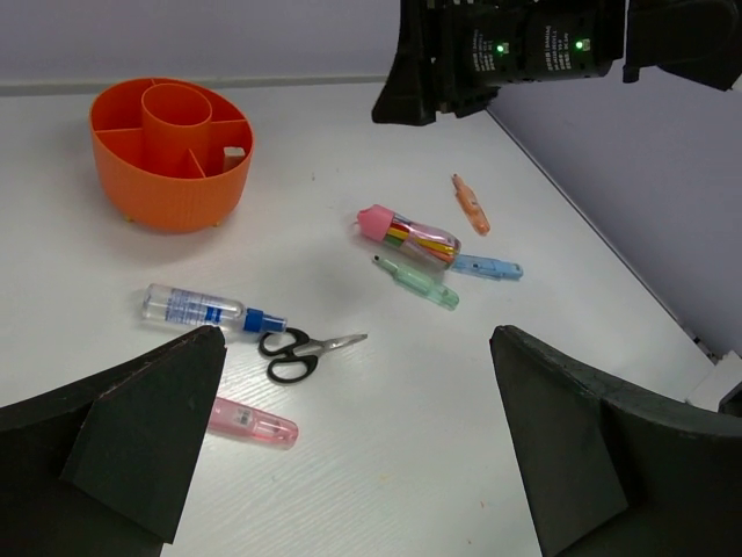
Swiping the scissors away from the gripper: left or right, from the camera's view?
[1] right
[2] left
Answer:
2
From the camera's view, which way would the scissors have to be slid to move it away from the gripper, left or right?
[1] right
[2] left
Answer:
2
